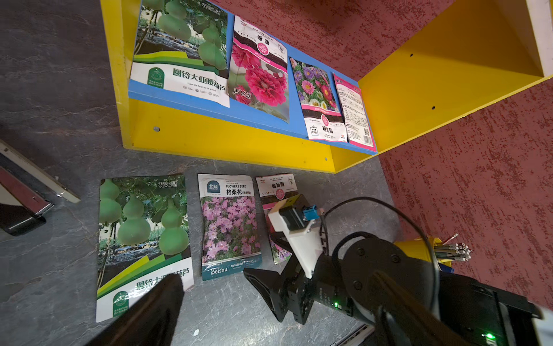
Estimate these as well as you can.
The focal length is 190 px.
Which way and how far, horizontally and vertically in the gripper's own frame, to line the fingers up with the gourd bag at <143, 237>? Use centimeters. Go 19.4cm left and 12.3cm down.
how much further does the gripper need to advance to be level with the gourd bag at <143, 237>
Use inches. About 6.1in.
